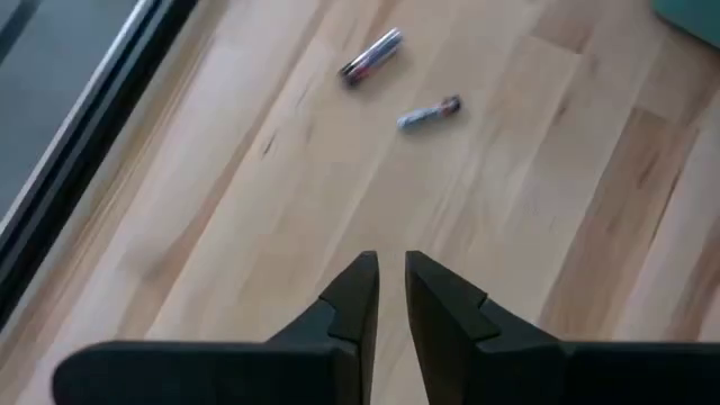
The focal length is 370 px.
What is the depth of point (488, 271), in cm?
23.5
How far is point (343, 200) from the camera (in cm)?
24.9
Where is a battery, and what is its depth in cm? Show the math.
Location: (358, 69)
Opposite edges: (344, 80), (400, 36)
Apparent span = sqrt((400 - 344)^2 + (80 - 36)^2) = 71 px
True span ≈ 5.1 cm
Distance from the camera = focal length * true span / apparent span = 370 * 5.1 / 71 = 26.6 cm
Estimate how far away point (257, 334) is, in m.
0.241
